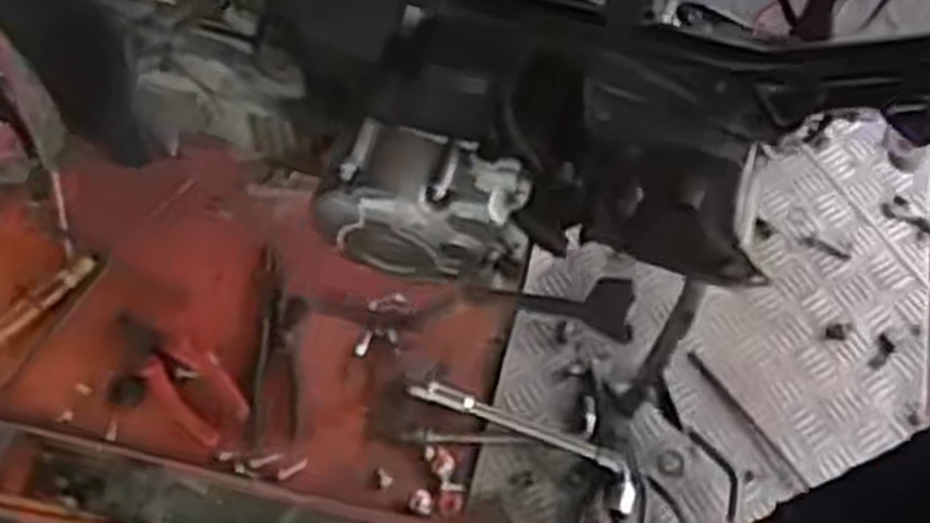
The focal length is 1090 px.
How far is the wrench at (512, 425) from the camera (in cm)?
101.6
